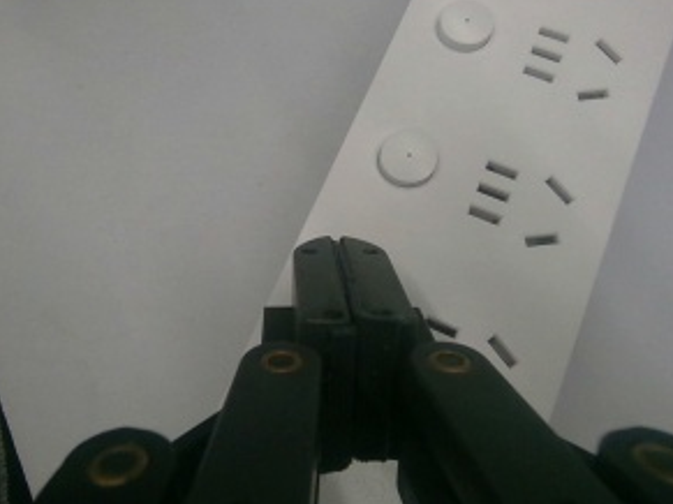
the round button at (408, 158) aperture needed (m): 0.015
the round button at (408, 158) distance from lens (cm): 12.6
